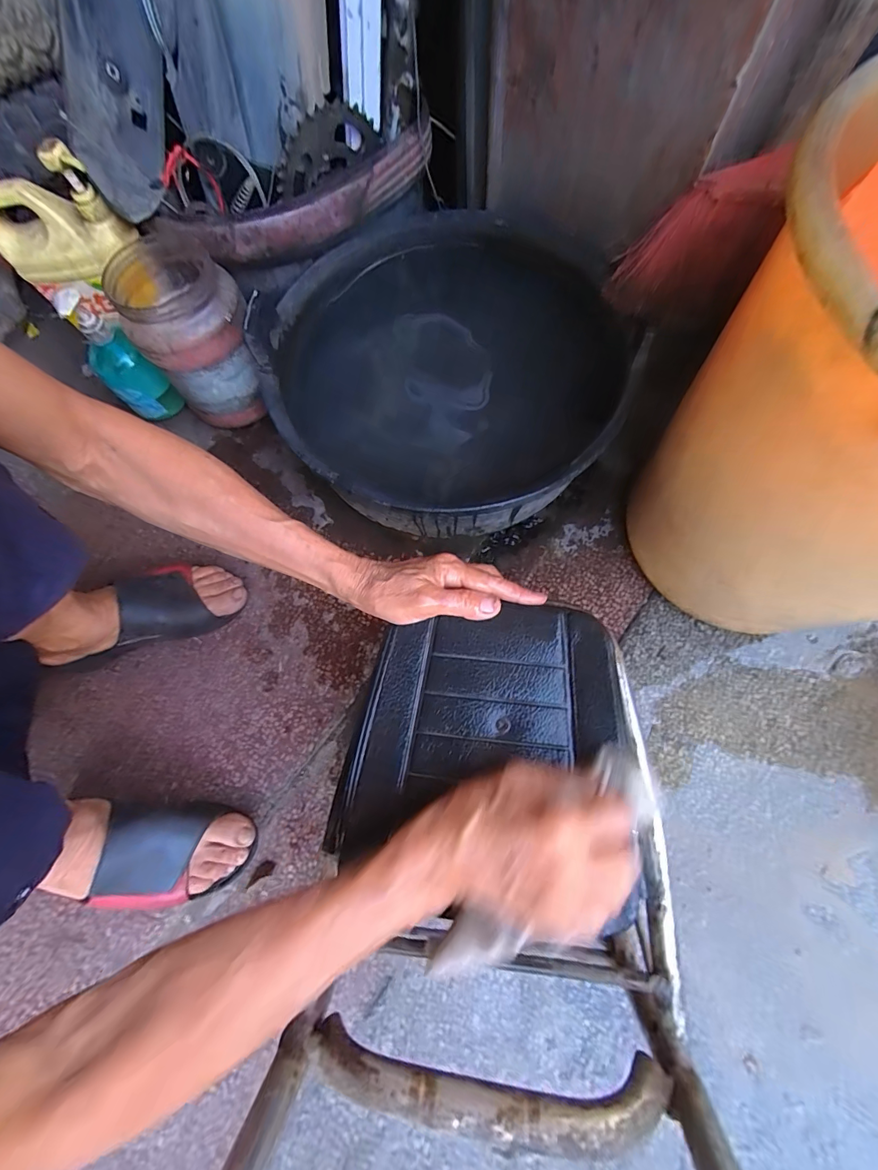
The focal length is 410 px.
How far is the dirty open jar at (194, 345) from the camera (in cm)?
52.8
